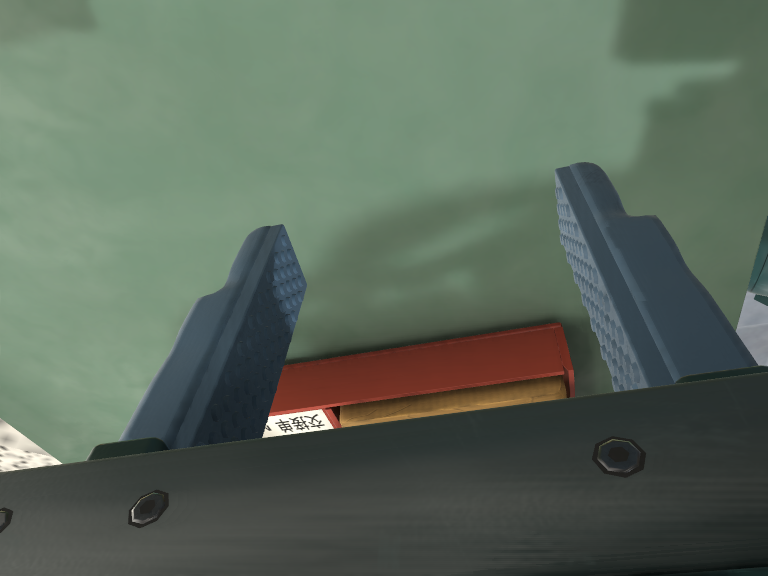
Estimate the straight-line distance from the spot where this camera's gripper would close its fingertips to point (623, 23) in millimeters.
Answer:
185

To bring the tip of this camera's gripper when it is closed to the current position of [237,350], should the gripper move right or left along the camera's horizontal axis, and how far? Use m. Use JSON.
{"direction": "left", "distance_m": 0.038}

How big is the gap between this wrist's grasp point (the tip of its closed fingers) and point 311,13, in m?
0.164

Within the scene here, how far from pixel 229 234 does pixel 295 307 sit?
0.228 metres

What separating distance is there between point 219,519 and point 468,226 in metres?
0.308

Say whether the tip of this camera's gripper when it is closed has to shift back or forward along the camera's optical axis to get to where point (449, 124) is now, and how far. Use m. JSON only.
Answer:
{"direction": "forward", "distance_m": 0.155}

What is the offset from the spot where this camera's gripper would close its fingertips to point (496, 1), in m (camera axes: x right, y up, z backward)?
(0.040, 0.112, -0.110)

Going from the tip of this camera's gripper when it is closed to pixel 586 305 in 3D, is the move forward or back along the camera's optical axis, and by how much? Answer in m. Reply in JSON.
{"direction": "back", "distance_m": 0.031}

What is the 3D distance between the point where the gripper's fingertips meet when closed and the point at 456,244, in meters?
0.219

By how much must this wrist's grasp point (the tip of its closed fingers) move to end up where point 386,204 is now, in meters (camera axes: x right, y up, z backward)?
(-0.008, 0.034, -0.193)

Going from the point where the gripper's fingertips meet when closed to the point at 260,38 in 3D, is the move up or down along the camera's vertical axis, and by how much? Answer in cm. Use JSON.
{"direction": "up", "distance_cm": 10.1}

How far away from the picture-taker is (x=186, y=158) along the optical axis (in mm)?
324

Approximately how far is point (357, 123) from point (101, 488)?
0.261 m

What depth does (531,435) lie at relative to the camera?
6.2 cm

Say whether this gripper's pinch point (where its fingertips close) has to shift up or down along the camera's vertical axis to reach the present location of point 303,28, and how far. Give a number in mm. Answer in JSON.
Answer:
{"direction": "up", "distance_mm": 104}

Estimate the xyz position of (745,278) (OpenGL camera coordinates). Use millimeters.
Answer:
(235, 6, -387)

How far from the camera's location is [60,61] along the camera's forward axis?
284mm

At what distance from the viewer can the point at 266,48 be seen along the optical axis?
27.9 centimetres

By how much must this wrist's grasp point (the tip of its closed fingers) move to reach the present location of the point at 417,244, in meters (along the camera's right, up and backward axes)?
(0.011, 0.012, -0.216)

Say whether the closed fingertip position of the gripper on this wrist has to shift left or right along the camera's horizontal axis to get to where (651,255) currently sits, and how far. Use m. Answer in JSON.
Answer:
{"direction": "right", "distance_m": 0.036}
